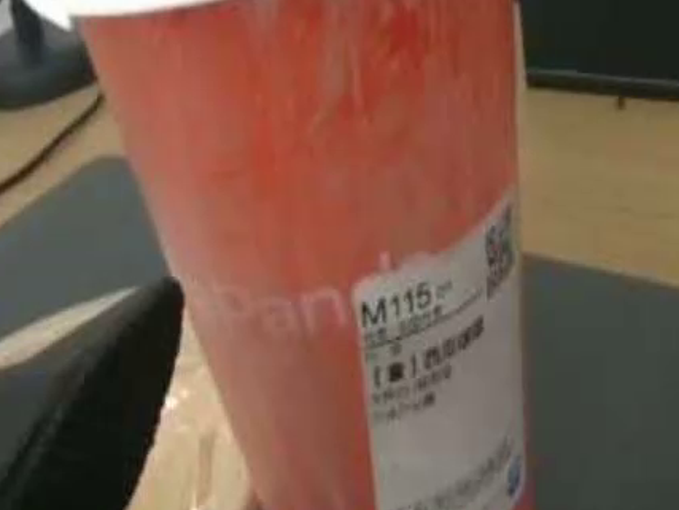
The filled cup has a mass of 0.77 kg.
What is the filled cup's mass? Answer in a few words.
0.77 kg

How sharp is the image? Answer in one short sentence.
The image is soft and blurry, with most of the small print unreadable.

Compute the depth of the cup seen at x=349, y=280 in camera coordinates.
About 13 cm

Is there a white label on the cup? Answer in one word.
Yes

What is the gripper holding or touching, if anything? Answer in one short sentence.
The black finger is right beside the red cup, but it isn't clear whether it is touching it.

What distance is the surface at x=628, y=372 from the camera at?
About 29 cm

